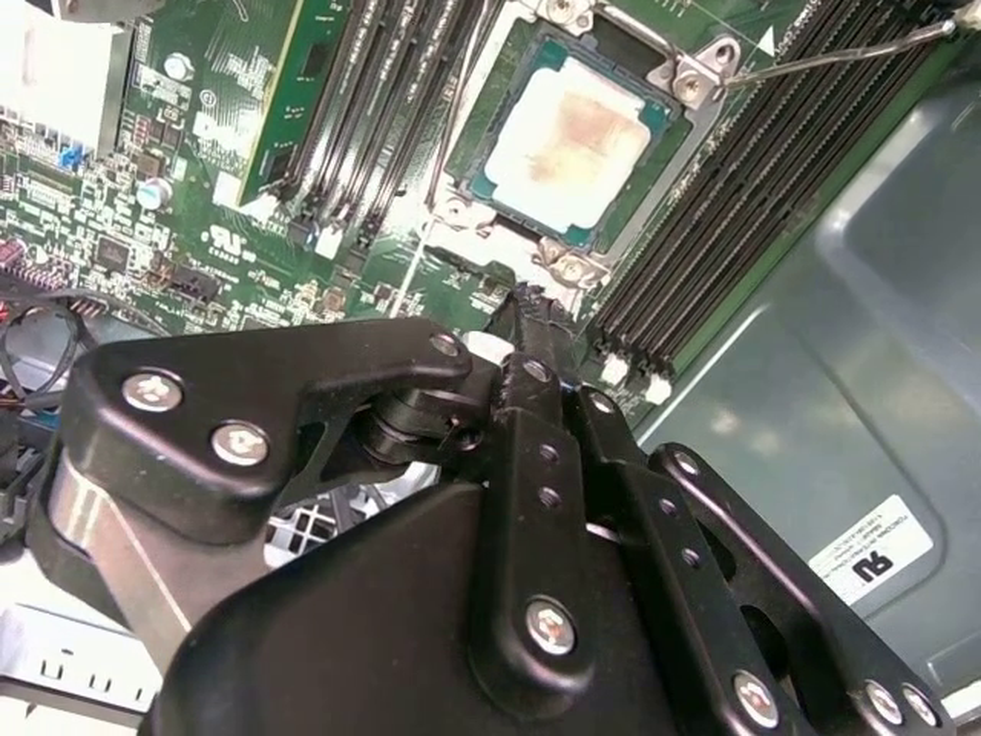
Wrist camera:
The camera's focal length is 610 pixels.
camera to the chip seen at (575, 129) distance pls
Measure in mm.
190 mm

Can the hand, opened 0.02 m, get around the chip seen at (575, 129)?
no

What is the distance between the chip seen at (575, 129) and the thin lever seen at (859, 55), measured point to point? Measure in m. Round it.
0.09 m

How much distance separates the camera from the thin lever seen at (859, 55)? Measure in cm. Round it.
18 cm

